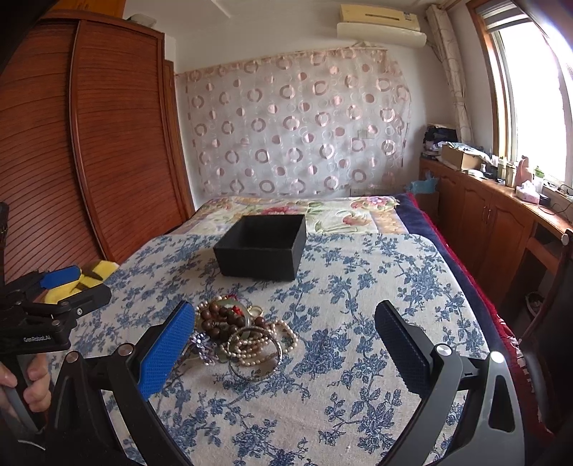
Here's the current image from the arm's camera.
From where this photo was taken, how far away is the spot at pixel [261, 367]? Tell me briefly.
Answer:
The distance between the lens and the spot at pixel [261, 367] is 20.9 cm.
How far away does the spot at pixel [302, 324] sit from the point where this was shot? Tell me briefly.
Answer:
Along the camera's viewing axis, the spot at pixel [302, 324] is 25.8 cm out.
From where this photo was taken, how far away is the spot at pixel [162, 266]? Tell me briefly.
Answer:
Measured from the camera, the spot at pixel [162, 266] is 40.7 cm away.
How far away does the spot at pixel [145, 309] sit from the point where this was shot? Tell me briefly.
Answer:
The distance from the camera to the spot at pixel [145, 309] is 29.7 cm.
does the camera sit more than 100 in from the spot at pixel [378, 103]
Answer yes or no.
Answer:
no
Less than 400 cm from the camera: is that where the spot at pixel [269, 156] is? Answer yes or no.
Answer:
yes
